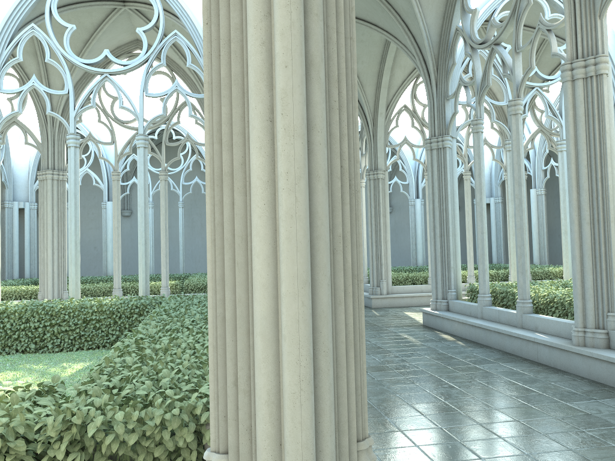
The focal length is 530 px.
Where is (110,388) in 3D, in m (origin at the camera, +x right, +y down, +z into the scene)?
(-1.27, 1.02, 3.43)

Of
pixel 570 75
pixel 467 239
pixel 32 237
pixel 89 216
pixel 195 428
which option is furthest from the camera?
pixel 89 216

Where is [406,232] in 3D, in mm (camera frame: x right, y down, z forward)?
(5474, 116, 29512)

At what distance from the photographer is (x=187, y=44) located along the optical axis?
10.7 meters

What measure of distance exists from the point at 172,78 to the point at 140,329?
1159 centimetres

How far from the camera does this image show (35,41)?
13.3 meters

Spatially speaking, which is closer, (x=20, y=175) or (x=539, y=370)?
(x=539, y=370)

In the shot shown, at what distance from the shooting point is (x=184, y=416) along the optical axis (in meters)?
2.61

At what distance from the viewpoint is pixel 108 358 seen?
3.70m

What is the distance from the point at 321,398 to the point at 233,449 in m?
0.44

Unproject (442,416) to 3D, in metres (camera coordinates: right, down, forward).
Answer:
(1.33, 1.83, 5.24)

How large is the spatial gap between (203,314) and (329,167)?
4797 mm

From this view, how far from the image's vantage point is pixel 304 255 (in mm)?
2105

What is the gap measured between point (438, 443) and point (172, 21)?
1230cm

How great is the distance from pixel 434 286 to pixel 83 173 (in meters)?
17.1

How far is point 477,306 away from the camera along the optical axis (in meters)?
9.87

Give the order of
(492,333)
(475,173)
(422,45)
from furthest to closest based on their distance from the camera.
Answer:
1. (422,45)
2. (475,173)
3. (492,333)

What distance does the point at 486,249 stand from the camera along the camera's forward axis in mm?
9816

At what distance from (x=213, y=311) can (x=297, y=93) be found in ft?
3.22

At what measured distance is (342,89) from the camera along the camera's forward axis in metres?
2.39

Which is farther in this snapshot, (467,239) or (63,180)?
(467,239)

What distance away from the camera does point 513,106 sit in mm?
8678
